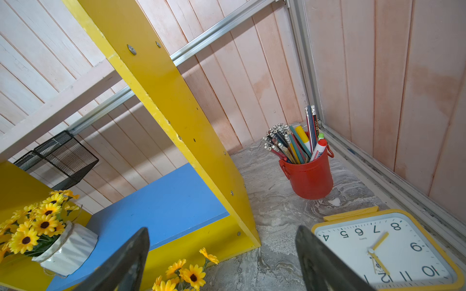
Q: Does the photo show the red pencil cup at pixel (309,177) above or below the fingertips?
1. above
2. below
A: 1
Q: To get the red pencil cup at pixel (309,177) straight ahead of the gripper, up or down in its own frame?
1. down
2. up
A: 1
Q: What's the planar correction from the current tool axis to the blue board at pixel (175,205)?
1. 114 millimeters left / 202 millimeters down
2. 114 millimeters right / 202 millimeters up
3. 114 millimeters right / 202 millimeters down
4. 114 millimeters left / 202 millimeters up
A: 1
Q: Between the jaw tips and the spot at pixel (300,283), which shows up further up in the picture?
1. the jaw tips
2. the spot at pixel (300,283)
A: 1
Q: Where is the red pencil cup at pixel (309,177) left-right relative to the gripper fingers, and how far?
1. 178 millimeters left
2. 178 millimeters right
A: 2
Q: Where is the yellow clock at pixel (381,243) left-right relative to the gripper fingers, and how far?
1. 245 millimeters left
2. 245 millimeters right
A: 2
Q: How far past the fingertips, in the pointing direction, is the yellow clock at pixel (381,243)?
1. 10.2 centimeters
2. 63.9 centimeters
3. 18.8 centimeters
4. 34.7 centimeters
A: 1
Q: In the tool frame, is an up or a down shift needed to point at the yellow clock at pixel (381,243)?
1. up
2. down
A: 2
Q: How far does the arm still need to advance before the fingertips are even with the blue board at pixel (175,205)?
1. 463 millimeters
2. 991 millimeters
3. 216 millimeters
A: 3
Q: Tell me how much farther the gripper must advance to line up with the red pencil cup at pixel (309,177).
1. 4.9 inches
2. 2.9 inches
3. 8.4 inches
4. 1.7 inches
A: 3
